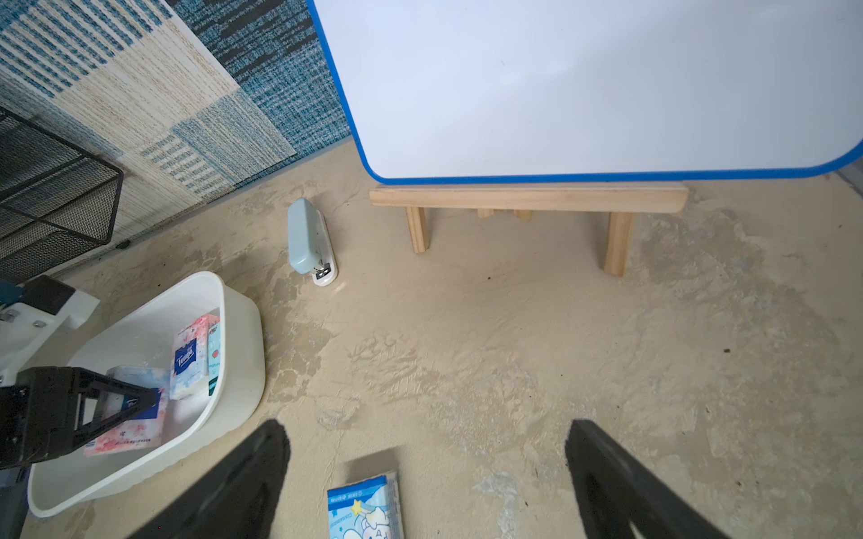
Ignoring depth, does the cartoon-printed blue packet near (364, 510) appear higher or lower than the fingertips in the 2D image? Lower
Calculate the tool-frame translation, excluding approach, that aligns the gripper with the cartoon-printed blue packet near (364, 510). Left by 47 millimeters; down by 164 millimeters
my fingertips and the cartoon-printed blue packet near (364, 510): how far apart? About 182 millimeters
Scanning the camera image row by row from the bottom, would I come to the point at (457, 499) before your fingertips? Yes
